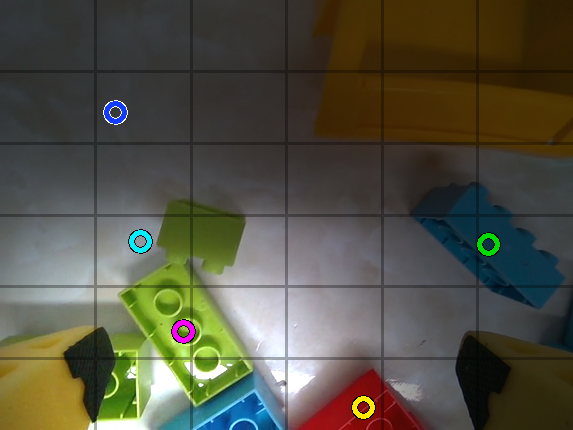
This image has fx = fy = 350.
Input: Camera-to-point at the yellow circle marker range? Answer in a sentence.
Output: It's roughly 16.1 centimetres from the lens.
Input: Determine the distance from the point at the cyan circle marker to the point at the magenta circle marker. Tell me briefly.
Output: Straight line: 4.8 centimetres.
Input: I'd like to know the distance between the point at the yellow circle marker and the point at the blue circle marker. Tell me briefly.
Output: Around 17.8 centimetres, point to point.
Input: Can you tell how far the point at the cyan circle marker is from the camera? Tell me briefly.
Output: Looks like 16.8 centimetres.
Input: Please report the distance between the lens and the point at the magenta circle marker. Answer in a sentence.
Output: The camera is 16.5 centimetres from the point at the magenta circle marker.
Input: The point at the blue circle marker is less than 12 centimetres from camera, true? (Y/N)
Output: N
